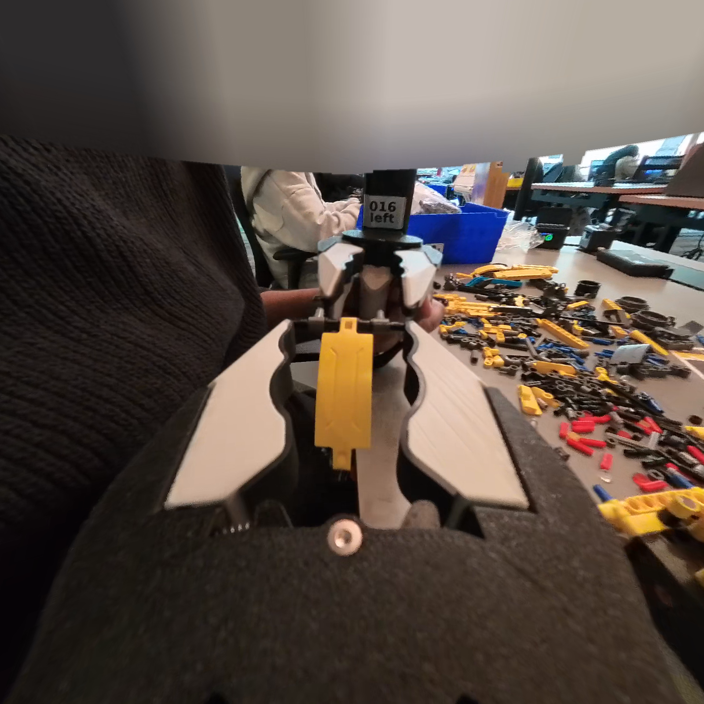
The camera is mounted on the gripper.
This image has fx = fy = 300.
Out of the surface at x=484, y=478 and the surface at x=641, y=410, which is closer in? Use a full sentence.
When the surface at x=484, y=478 and the surface at x=641, y=410 are compared by distance to the camera, the closer is the surface at x=484, y=478.
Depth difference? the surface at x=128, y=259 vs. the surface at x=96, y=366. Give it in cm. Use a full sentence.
The distance from the camera to the surface at x=128, y=259 exceeds that to the surface at x=96, y=366 by 2.4 centimeters.
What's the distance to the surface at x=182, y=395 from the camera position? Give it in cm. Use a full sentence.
The estimated depth of the surface at x=182, y=395 from the camera is 17.9 centimeters.
